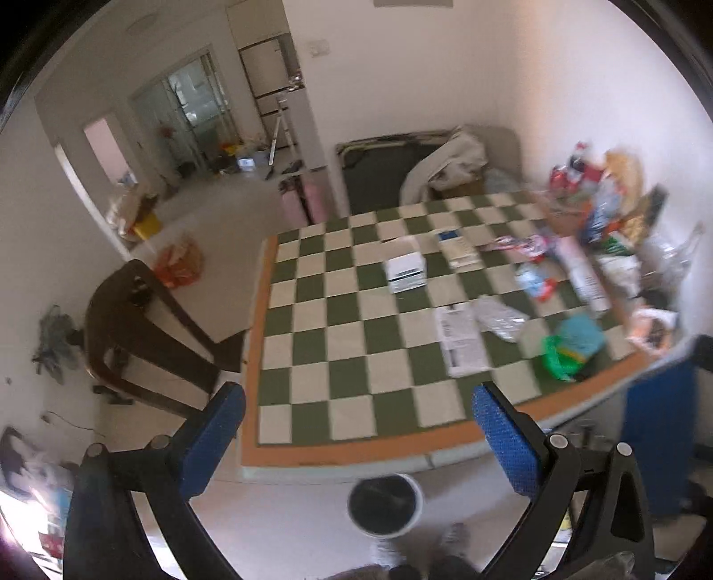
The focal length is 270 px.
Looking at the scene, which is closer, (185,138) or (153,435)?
(153,435)

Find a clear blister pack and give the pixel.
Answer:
(501, 317)

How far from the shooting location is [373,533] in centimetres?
62.0

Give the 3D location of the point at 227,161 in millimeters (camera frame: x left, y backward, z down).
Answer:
(1952, -3335, -2138)

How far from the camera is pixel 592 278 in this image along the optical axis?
1.536ft

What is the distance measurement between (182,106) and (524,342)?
460.9 cm

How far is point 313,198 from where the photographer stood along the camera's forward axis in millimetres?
1520

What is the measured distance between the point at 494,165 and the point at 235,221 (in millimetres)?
2291

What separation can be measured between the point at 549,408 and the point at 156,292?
3.629 ft

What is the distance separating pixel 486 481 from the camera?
0.854 metres

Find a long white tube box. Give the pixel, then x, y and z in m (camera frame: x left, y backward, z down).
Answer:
(584, 279), at (-0.520, -0.471, -0.060)

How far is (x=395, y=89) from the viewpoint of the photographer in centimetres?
101.7

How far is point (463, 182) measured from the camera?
3.677 ft

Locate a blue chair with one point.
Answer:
[660,428]

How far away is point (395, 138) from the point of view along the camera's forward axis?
1192mm

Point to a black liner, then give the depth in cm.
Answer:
(384, 504), 75.4 cm

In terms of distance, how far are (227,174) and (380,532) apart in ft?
14.109

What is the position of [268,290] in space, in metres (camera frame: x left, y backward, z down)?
(0.227, -0.665, -0.037)

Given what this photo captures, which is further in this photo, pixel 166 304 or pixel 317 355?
pixel 166 304

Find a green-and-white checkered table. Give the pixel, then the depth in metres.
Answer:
(339, 357), 0.520 metres

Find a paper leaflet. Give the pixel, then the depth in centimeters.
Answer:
(461, 344), 49.0 centimeters

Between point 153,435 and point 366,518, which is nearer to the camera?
point 366,518

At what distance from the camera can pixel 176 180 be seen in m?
3.675
